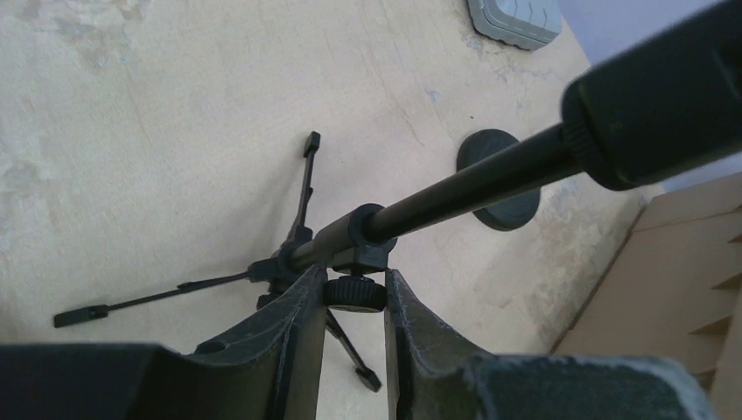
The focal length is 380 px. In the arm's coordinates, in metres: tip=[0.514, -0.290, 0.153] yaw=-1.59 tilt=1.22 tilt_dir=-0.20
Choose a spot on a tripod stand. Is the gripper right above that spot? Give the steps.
Tripod stand: pixel (263, 271)
Spot straight below the gripper: (356, 275)
Gap right in the picture ~ -0.022 m
Gap up in the picture ~ 0.011 m
Picture right, in the arm's axes = (cos(yaw), sin(yaw)) = (cos(-1.59), sin(-1.59)) = (-0.019, -1.000)
Picture up, in the arm's axes = (-sin(yaw), cos(yaw)) = (1.000, -0.019)
Move = gap right * picture right + gap up * picture up = -0.022 * (-0.019, -1.000) + 0.011 * (1.000, -0.019) = (0.011, 0.022) m
Goal = tip + move = (0.514, -0.290) + (0.011, 0.022) = (0.525, -0.268) m
Distance to move = sqrt(0.011**2 + 0.022**2) = 0.025 m
Lined up (within 0.02 m)? 0.025 >= 0.02, so no
